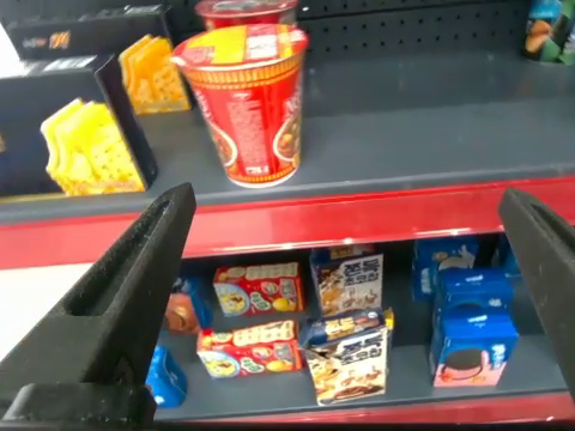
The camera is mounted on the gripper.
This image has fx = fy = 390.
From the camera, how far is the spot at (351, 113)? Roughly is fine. That's 41 cm.
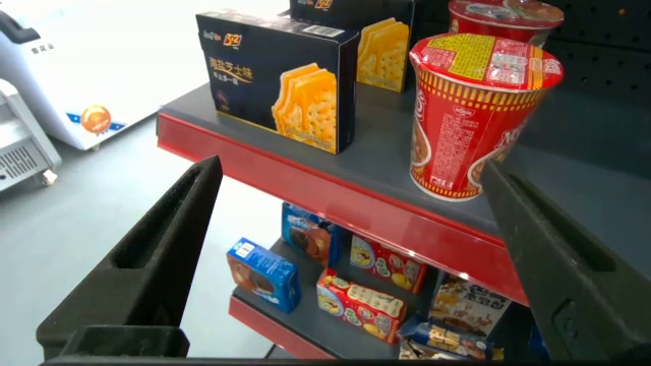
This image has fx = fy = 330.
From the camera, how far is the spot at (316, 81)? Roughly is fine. That's 29 cm.
